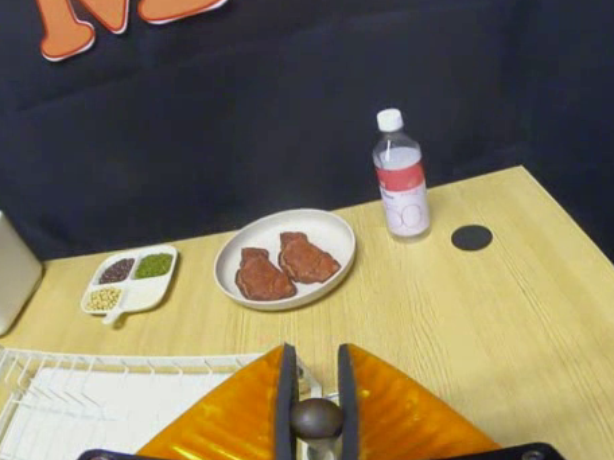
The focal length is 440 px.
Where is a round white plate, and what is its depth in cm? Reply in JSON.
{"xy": [321, 223], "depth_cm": 60.2}
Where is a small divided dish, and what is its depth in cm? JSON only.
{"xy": [123, 291], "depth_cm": 57.2}
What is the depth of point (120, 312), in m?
0.53
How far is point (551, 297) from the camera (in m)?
0.39
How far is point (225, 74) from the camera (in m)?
0.64
